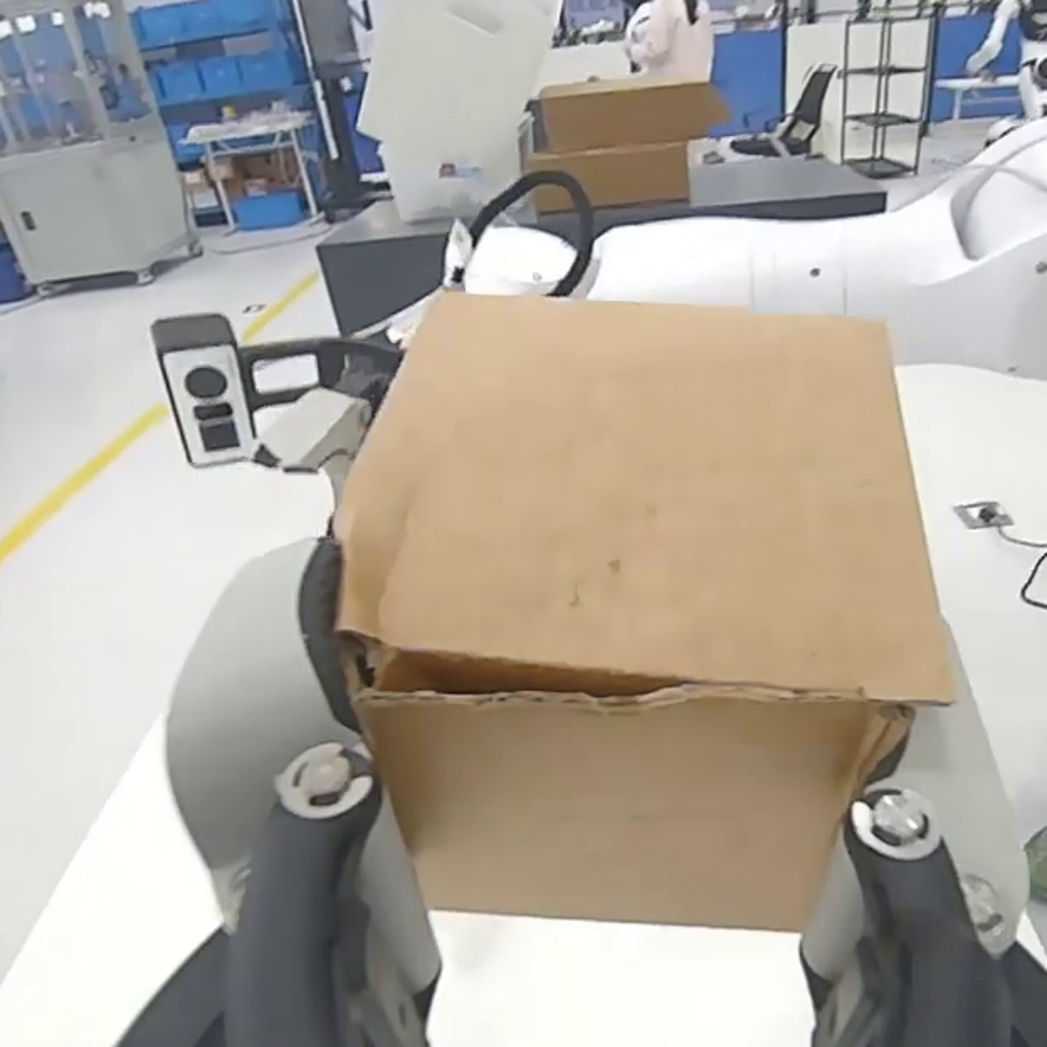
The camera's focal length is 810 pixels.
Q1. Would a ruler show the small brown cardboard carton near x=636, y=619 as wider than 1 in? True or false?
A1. true

